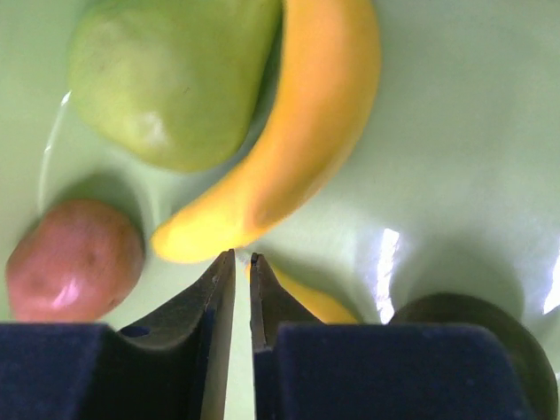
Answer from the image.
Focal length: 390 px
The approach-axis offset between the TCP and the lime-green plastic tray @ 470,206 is 1.7 centimetres.
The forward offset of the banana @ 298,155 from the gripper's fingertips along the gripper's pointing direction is 2.2 centimetres.
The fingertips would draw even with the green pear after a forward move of 3.5 centimetres.
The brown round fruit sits 10.3 centimetres from the gripper's fingertips.
